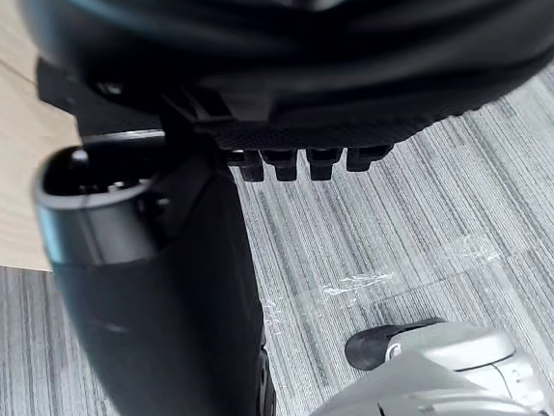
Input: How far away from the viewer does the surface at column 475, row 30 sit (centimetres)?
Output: 4.7
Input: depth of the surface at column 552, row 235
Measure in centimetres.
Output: 47.4
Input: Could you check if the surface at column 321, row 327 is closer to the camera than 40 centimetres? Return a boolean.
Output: False
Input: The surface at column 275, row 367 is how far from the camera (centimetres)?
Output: 55.0
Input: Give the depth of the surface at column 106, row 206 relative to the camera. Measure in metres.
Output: 0.047
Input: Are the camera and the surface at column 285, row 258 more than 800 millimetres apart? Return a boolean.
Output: False
